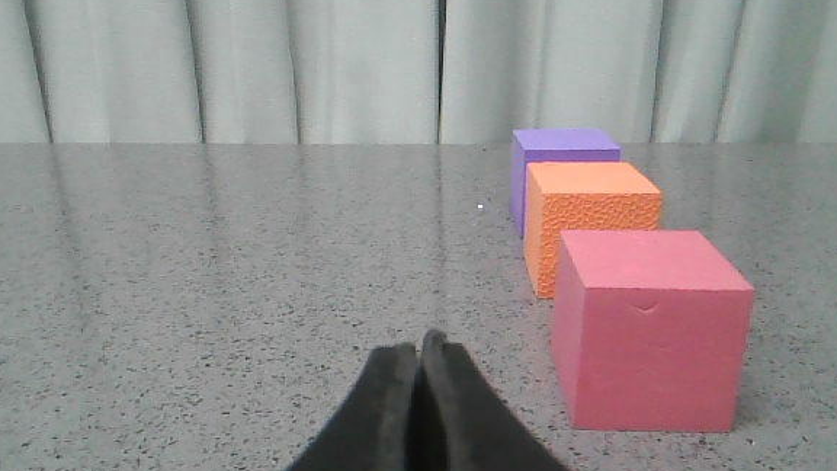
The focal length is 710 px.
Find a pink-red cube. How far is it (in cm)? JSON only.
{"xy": [653, 306], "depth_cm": 25.4}
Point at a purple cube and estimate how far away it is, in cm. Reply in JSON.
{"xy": [536, 143], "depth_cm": 46.6}
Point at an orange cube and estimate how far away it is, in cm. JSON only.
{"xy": [568, 194], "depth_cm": 36.1}
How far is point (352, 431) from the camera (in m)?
0.088
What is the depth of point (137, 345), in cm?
33.9
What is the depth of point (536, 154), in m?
0.451
